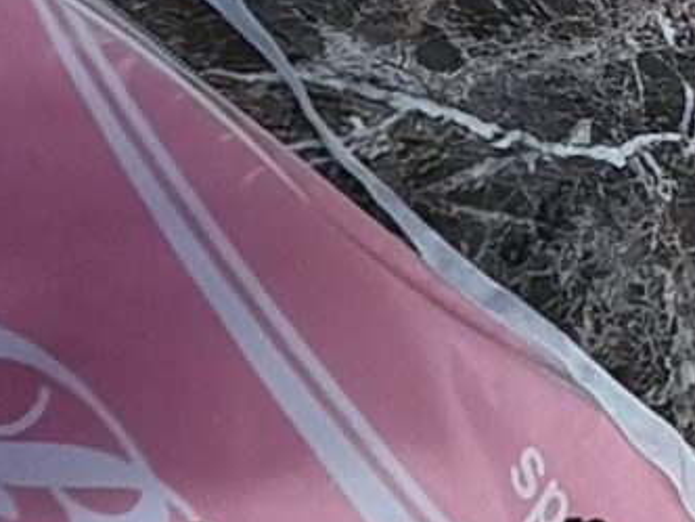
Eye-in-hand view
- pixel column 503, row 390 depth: 0.194 m
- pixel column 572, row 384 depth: 0.203 m
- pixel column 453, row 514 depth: 0.181 m
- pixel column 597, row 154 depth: 0.236 m
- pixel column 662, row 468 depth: 0.205 m
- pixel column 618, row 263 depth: 0.233 m
